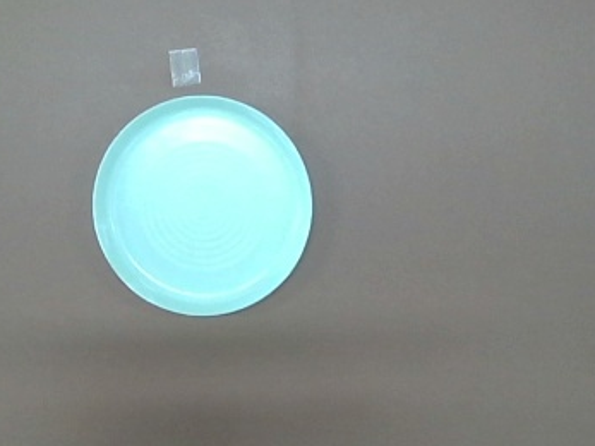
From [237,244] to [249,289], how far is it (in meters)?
0.040

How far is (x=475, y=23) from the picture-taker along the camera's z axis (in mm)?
582

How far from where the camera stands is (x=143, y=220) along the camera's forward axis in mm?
566

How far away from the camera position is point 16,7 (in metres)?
0.550

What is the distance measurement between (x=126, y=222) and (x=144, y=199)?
2.5 centimetres

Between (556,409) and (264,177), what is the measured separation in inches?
13.15

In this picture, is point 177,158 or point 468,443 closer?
point 177,158

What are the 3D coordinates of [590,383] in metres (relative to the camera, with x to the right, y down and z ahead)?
(0.261, 0.144, 0.609)

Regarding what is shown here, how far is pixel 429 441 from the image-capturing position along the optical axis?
60.0 cm

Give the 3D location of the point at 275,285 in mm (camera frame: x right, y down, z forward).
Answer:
(-20, 54, 568)

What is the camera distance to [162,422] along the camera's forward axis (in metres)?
0.580

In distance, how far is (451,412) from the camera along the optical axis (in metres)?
0.600

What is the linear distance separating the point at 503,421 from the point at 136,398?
1.086 ft

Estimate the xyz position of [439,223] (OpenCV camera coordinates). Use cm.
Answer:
(12.2, 0.2, 59.0)

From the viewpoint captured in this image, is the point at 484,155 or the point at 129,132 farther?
the point at 484,155

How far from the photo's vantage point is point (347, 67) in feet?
1.890

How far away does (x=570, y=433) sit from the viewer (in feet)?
2.002

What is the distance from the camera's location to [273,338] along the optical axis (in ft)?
1.916

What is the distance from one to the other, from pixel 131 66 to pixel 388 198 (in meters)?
0.246

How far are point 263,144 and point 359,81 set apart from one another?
0.317 feet

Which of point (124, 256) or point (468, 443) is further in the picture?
point (468, 443)
